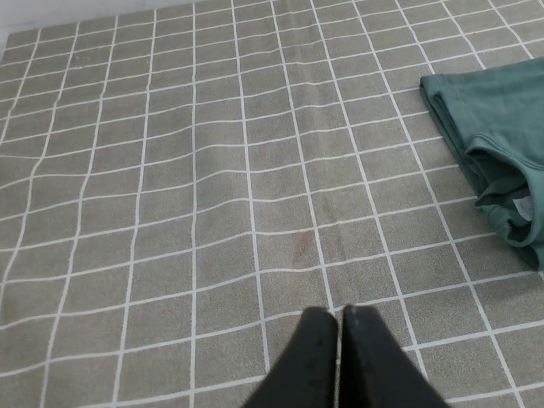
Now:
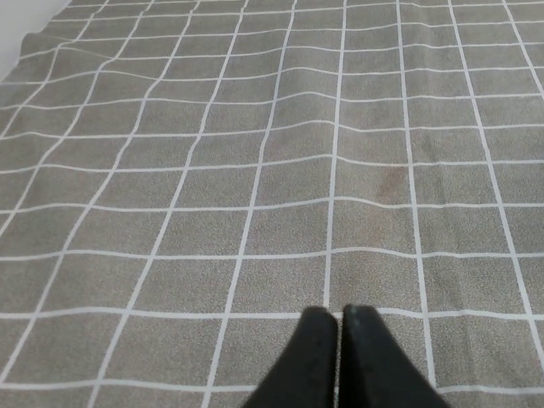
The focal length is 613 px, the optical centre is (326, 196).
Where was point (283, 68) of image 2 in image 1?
[196, 147]
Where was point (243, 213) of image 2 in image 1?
[188, 297]
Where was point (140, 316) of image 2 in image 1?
[125, 406]
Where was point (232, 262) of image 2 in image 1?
[188, 344]
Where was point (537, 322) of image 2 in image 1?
[421, 350]
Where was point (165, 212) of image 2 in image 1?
[123, 307]
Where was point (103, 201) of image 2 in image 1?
[68, 308]
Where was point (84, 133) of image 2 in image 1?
[34, 242]
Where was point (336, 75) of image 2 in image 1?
[242, 148]
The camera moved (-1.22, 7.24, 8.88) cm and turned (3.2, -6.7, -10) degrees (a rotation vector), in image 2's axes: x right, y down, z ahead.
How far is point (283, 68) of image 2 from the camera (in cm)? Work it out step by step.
Same point in image 1: (196, 147)
Lens distortion: small
With the camera's turn undone = (196, 147) rotated by (-3.2, 6.7, 10) degrees = (277, 167)
Shift in y = 167 - 68 = 99 px
Pixels from centre = 167 - 196 = -29 px
Depth = (focal length * move down - pixels from centre * move ahead) / shift = (613 * 7.24 - (-29) * 8.88) / 99 = (4438.12 - (-257.52)) / 99 = 4695.64 / 99 = 47.4 cm
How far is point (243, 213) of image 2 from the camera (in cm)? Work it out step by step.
Same point in image 1: (188, 297)
Lens distortion: small
With the camera's turn undone = (188, 297) rotated by (-3.2, 6.7, 10) degrees = (242, 311)
Shift in y = 311 - 213 = 98 px
Pixels from centre = 311 - 196 = 115 px
Depth = (focal length * move down - pixels from centre * move ahead) / shift = (613 * 7.24 - 115 * 8.88) / 98 = (4438.12 - 1021.2) / 98 = 3416.92 / 98 = 34.9 cm
